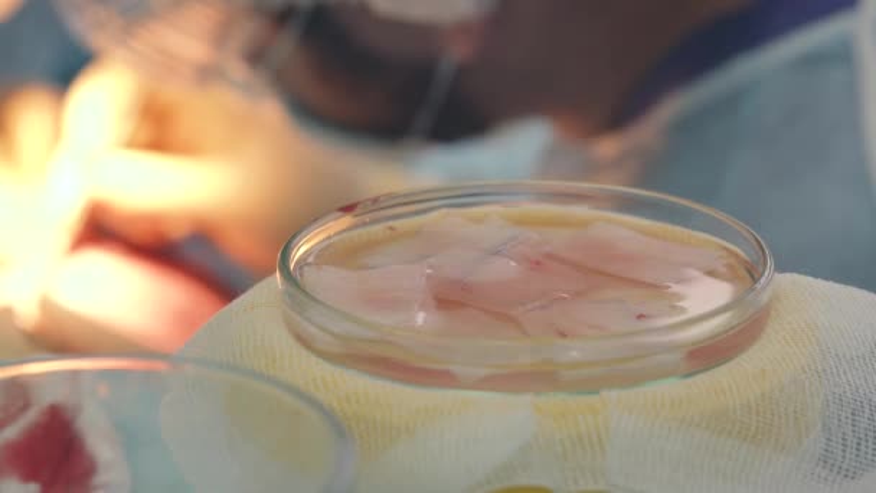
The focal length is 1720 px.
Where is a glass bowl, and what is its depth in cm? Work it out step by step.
Position in the image: (529, 355)
Opposite edges: (287, 303), (767, 303)
Apparent size = 767 - 287 = 480 px
True size: about 9.3 cm
Distance = focal length * true size / apparent size = 1720 * 9.3 / 480 = 33.3 cm
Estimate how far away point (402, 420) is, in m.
0.333
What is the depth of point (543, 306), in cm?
34.3
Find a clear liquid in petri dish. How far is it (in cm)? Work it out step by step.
Position in the image: (528, 274)
Opposite edges: (303, 274), (752, 274)
Apparent size = 752 - 303 = 449 px
True size: about 9.5 cm
Distance = focal length * true size / apparent size = 1720 * 9.5 / 449 = 36.4 cm
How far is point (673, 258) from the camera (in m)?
0.371
